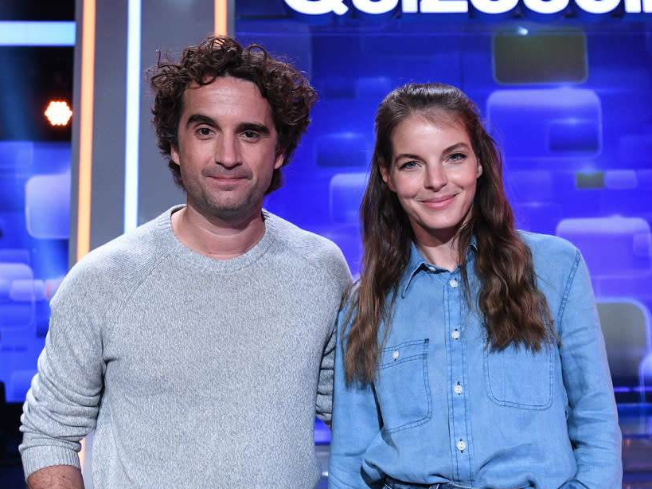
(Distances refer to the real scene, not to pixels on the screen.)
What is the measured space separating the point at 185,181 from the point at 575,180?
230 cm

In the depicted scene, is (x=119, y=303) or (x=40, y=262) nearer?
(x=119, y=303)

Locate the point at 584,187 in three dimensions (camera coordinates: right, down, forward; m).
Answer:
(1.24, -0.27, 3.44)

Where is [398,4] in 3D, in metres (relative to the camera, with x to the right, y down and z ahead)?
(0.34, -1.14, 3.38)

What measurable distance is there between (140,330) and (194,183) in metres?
0.36

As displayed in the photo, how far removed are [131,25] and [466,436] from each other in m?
2.55

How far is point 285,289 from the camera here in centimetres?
172

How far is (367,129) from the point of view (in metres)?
3.46

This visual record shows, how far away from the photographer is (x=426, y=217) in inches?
61.6

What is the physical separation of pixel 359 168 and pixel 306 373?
6.13 ft

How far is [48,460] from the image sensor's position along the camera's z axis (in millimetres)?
1681

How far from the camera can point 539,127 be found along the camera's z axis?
3.45 m

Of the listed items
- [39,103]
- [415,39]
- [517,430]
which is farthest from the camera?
[39,103]

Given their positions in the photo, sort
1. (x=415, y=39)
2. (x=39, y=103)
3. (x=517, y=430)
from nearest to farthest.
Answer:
(x=517, y=430) → (x=415, y=39) → (x=39, y=103)

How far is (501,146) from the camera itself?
3.48 meters

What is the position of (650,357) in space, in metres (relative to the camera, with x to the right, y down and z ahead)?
(1.55, 0.54, 3.43)

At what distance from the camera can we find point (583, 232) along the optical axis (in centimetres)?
343

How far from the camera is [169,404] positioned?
5.23 feet

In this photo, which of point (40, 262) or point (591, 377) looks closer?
point (591, 377)

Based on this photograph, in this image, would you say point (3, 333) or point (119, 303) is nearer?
point (119, 303)

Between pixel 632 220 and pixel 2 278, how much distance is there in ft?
12.5

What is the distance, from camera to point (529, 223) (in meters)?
3.42

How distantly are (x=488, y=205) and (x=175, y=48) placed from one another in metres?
2.05
